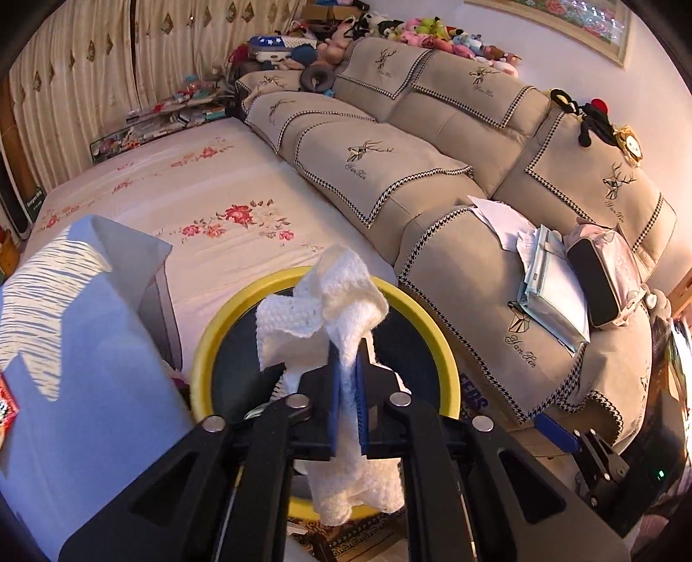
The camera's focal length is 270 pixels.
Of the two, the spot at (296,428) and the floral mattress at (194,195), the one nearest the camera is the spot at (296,428).
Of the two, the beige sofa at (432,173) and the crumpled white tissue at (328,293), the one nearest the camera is the crumpled white tissue.
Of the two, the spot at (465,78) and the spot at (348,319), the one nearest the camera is the spot at (348,319).
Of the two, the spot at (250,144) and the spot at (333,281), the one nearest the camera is the spot at (333,281).
